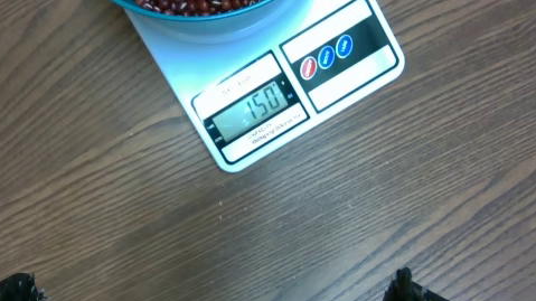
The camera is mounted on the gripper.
Does the width of the display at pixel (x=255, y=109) fall short of 5.1 cm? Return a boolean.
Answer: True
From the display at pixel (x=255, y=109), in which camera directions and by how much does the white scale at pixel (x=263, y=77) lie? Left/right, up/down, forward/back please.
Answer: Right: 1 cm / up: 2 cm / back: 0 cm.
